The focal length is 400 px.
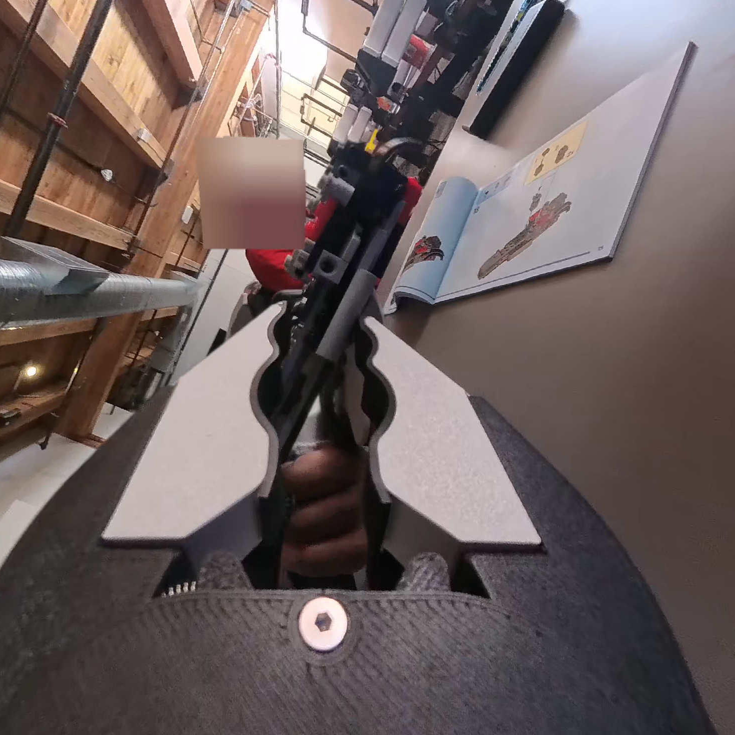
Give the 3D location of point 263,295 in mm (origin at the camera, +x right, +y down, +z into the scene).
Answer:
(-386, -259, 1399)

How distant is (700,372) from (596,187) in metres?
0.140

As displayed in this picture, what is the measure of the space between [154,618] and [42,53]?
4260 mm

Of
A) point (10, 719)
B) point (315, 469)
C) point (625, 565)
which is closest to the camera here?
point (10, 719)

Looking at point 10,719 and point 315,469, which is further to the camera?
point 315,469

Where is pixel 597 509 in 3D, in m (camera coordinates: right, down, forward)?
(0.084, 0.053, 0.165)

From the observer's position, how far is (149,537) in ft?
0.201

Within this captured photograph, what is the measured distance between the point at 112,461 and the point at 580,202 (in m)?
0.274

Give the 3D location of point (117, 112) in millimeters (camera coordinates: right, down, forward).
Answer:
(-2480, -2504, 3560)

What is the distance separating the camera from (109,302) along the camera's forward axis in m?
3.772

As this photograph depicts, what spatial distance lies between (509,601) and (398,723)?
0.023 meters

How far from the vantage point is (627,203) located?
0.214 meters

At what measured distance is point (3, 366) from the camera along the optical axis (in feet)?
13.259

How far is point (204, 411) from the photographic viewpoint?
84 millimetres

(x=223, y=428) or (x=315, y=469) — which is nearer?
(x=223, y=428)

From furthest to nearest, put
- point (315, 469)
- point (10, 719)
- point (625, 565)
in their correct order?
point (315, 469) > point (625, 565) > point (10, 719)

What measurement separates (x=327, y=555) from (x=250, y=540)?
0.545 ft

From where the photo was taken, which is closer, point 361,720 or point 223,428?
point 361,720

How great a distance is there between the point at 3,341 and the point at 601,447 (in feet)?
15.216

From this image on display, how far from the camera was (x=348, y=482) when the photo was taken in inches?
8.87

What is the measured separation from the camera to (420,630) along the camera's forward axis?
0.053 meters

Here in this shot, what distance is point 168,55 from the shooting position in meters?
4.515

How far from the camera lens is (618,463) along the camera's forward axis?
16.5cm
